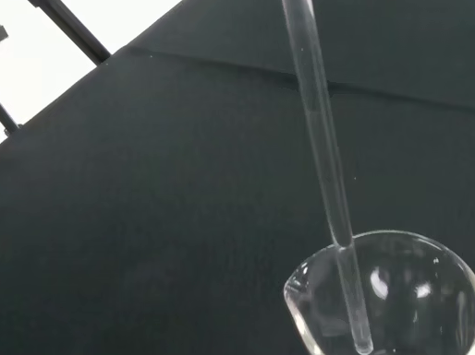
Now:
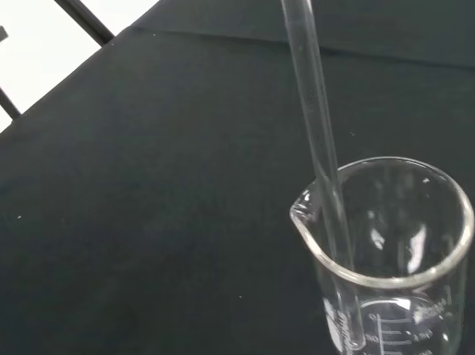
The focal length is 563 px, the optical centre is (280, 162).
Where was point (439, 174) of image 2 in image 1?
[455, 261]
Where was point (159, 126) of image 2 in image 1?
[150, 159]
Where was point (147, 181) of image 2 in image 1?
[134, 220]
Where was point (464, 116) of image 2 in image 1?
[474, 166]
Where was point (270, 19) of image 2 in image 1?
[272, 46]
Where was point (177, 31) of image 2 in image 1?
[176, 54]
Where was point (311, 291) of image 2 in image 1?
out of view
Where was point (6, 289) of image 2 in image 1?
out of view
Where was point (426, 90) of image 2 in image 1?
[434, 134]
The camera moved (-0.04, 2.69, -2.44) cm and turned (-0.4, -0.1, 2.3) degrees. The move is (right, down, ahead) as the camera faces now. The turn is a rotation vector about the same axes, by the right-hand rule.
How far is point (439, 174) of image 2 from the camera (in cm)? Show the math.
Match in image 1: (455, 261)
Lens distortion: small
Without the rotation = (455, 261) rotated by (0.4, 0.1, -2.3) degrees = (460, 250)
Shift in y = 250 - 174 = 76 px
Pixels from centre = 250 - 162 = 88 px
Depth = (focal length · move down - pixels from centre · move ahead) / shift = (563 · 2.69 - 88 · (-2.44)) / 76 = (1514.47 - (-214.72)) / 76 = 1729.19 / 76 = 22.8 cm
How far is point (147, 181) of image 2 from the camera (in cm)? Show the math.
Match in image 1: (134, 220)
Lens distortion: small
Without the rotation = (134, 220) rotated by (0.4, 0.1, -2.3) degrees = (138, 222)
Shift in y = 222 - 181 = 41 px
Pixels from centre = 222 - 162 = 60 px
Depth = (focal length · move down - pixels from centre · move ahead) / shift = (563 · 2.69 - 60 · (-2.44)) / 41 = (1514.47 - (-146.4)) / 41 = 1660.87 / 41 = 40.5 cm
